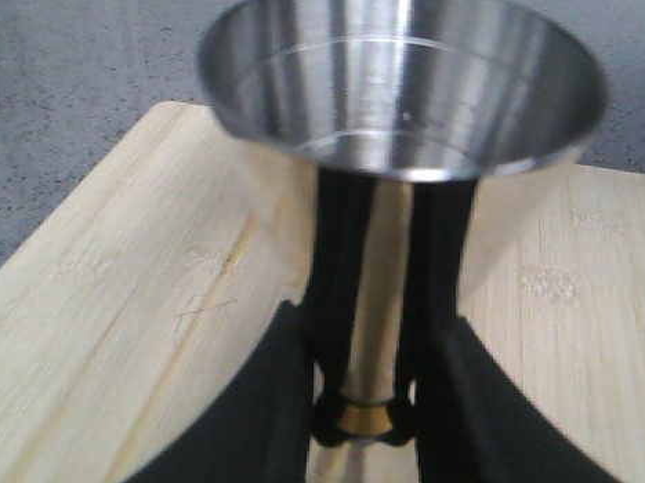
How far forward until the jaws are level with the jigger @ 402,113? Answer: 0.010 m
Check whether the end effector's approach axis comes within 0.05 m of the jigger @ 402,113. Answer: Yep
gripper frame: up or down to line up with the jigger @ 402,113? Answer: Up
